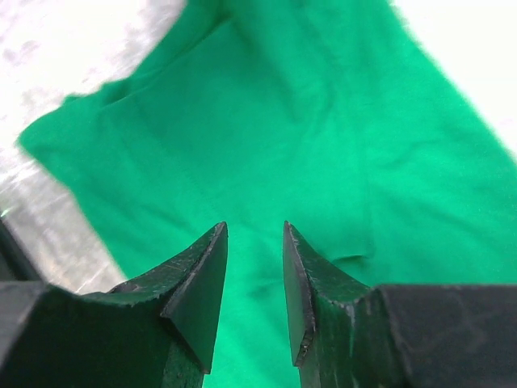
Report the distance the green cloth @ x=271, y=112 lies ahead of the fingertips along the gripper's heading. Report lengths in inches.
3.6 in
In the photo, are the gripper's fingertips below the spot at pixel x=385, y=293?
no
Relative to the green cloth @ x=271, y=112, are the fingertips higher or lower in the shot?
lower
